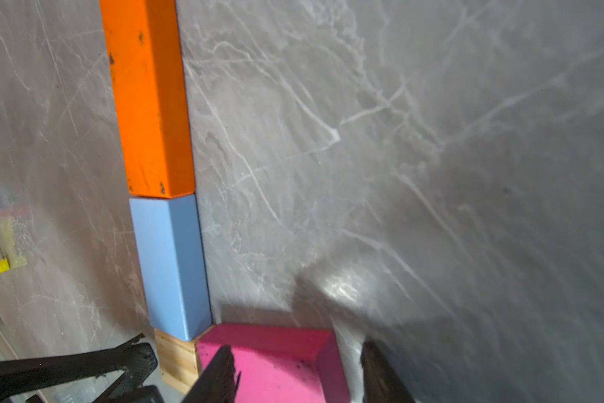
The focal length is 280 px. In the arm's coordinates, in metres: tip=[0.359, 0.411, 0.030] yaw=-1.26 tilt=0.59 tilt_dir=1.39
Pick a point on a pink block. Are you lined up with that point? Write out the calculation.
Pink block: pixel (279, 372)
Spot straight below the gripper: (301, 361)
Offset right in the picture ≈ -0.008 m
Offset up in the picture ≈ -0.007 m
Picture right, in the arm's axes = (cos(yaw), sin(yaw)) = (cos(-1.26), sin(-1.26)) = (0.306, -0.952)
Picture up, in the arm's axes = (-sin(yaw), cos(yaw)) = (0.952, 0.306)
Move = offset right × picture right + offset up × picture up = -0.008 × (0.306, -0.952) + (-0.007) × (0.952, 0.306) = (-0.009, 0.005) m
New position = tip + move = (0.359, 0.411) + (-0.009, 0.005) = (0.350, 0.416) m
Length of the move = √((-0.009)² + 0.005²) = 0.010 m
Lined up (within 0.02 m)? 0.010 < 0.02, so yes
